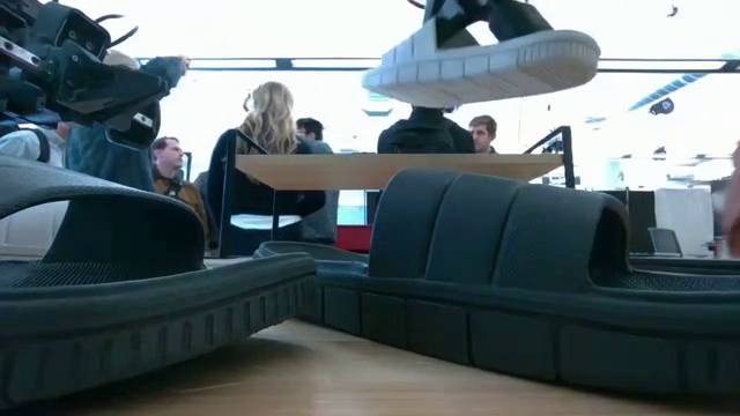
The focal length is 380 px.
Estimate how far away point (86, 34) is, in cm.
37.7
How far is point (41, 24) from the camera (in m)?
0.356
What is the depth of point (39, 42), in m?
0.349
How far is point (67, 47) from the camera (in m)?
0.330
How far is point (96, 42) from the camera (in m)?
0.389
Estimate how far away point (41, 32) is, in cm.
35.4
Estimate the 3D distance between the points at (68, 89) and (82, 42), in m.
0.079
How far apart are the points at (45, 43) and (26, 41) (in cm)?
5.8
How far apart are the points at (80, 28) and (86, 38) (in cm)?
1.1
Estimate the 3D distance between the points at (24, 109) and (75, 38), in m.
0.083
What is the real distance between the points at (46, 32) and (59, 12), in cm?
2.3
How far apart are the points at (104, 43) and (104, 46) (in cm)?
0.4
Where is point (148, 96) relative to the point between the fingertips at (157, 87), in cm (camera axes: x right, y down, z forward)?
-1.0, 0.8, 0.3
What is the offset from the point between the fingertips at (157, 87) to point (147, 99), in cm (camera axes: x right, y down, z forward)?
-1.3, 1.0, 0.5
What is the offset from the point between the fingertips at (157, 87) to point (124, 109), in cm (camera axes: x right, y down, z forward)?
-3.7, 1.8, 0.8
